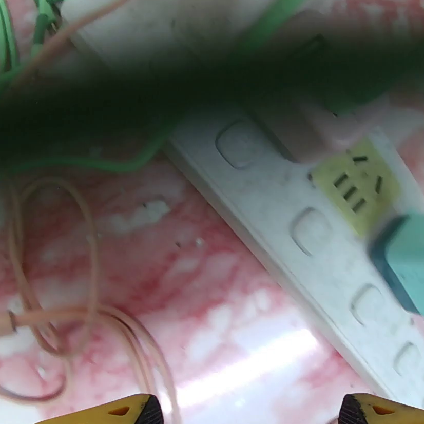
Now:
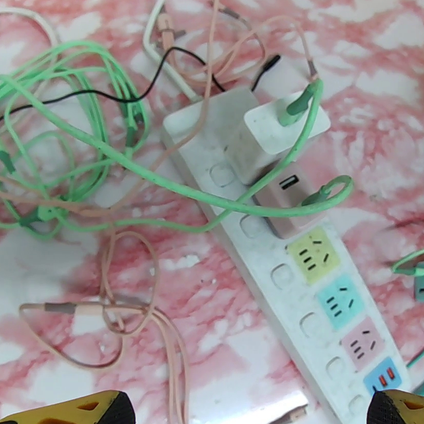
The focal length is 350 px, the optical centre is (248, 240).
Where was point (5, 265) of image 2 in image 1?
out of view
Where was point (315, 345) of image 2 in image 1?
[377, 336]
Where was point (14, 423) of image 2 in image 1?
on the gripper
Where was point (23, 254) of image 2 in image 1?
out of view
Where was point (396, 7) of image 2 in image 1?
out of view
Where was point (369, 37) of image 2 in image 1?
out of view
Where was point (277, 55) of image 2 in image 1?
out of view
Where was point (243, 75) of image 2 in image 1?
out of view
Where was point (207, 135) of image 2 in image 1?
out of view
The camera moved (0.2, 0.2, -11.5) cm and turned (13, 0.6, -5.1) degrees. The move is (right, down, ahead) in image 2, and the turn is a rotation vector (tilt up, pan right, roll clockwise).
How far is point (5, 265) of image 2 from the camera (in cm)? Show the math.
Match in image 1: out of view, so can't triangulate
Depth by eye: about 21.3 cm
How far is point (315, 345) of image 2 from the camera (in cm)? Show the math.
Match in image 1: (377, 336)
Lens distortion: too large to triangulate
Depth by eye: about 24.5 cm
